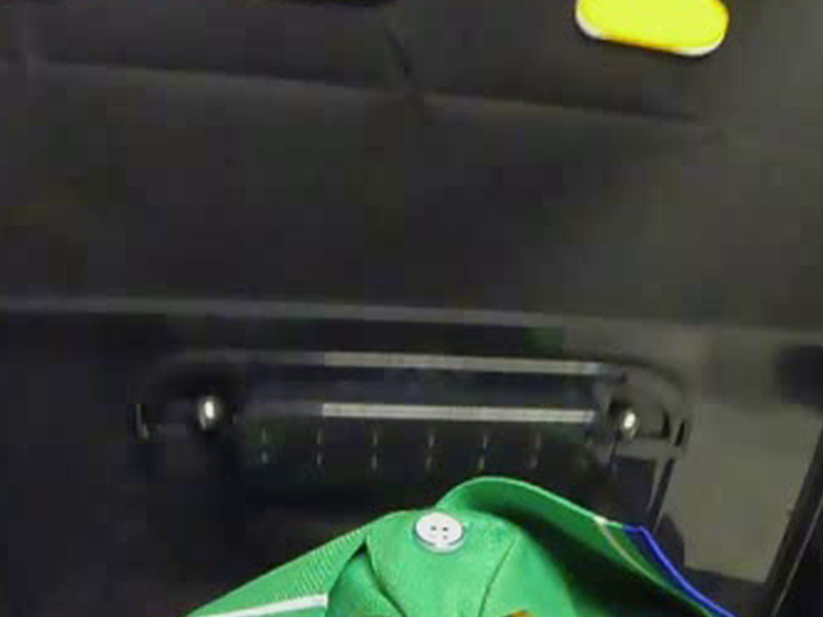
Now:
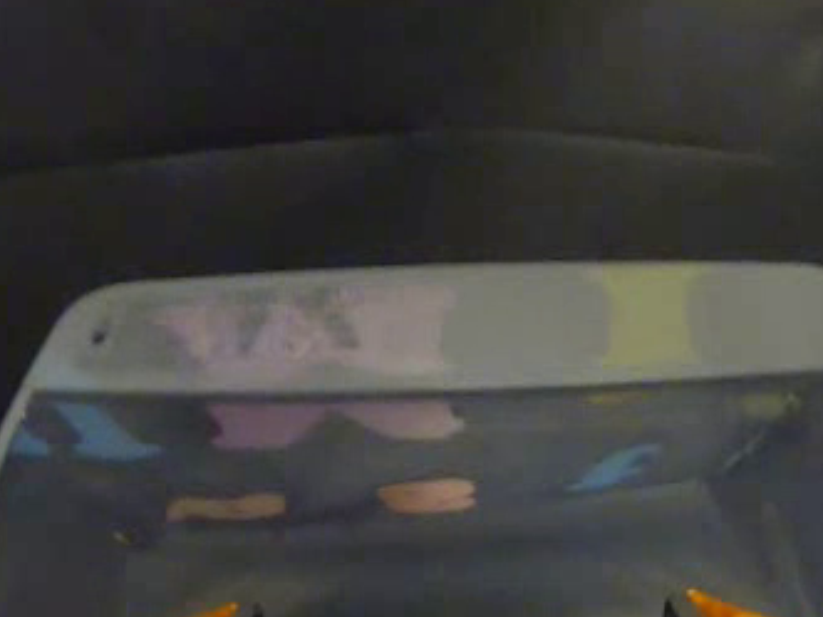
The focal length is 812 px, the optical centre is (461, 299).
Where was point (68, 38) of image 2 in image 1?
[29, 286]
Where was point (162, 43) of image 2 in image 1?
[115, 305]
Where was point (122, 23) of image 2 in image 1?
[81, 281]
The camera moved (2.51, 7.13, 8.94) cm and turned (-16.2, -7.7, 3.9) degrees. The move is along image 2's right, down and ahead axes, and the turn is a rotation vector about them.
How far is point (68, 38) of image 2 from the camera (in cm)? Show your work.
Match in image 1: (29, 286)
Lens distortion: too large to triangulate
Depth by eye ~ 60.4 cm
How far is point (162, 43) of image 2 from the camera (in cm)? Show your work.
Match in image 1: (115, 305)
Lens distortion: too large to triangulate
Depth by eye ~ 62.2 cm
